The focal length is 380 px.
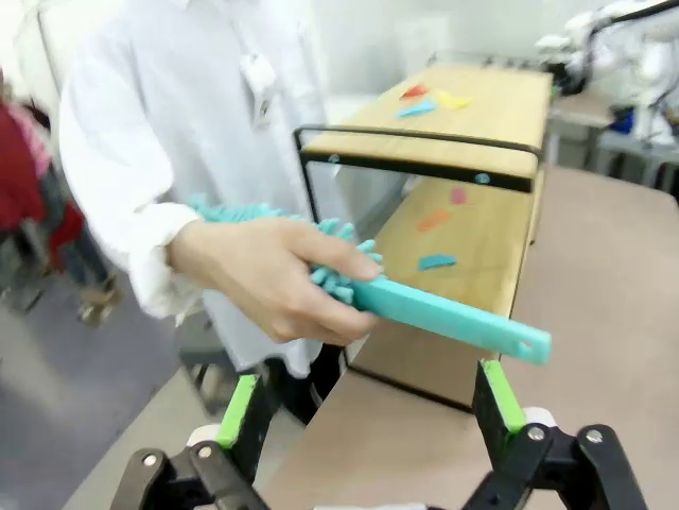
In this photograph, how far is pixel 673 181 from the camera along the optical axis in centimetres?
174.7

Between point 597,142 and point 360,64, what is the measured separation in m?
1.401

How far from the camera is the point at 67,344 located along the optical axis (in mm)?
1852

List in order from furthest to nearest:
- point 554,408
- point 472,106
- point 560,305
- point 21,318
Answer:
point 21,318, point 560,305, point 554,408, point 472,106

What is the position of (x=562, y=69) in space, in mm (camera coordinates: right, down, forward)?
(570, -498, 803)

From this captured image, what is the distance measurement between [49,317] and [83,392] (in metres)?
0.873

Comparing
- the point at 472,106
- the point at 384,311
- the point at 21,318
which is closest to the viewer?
the point at 384,311

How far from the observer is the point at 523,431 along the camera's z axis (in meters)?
0.091

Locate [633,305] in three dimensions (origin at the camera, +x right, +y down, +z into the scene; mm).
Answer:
(513, 79, 543)

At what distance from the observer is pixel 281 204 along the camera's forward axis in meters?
0.627

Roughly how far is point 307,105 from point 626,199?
80.7 cm

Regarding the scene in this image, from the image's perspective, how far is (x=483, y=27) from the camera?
2143 millimetres

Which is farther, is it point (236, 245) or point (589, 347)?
point (589, 347)

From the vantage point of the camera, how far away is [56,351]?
71.42 inches

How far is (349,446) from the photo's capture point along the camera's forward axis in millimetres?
458

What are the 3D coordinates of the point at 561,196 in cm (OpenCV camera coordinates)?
(53.0, -15.8, 82.8)

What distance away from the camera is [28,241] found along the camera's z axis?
238.4 cm

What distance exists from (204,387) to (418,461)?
1.328 m

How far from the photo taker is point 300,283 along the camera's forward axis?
248 millimetres

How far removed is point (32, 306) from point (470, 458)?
3.042m

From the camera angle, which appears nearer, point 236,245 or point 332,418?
point 236,245

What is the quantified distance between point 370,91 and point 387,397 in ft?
6.872

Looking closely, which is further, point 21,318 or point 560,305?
point 21,318
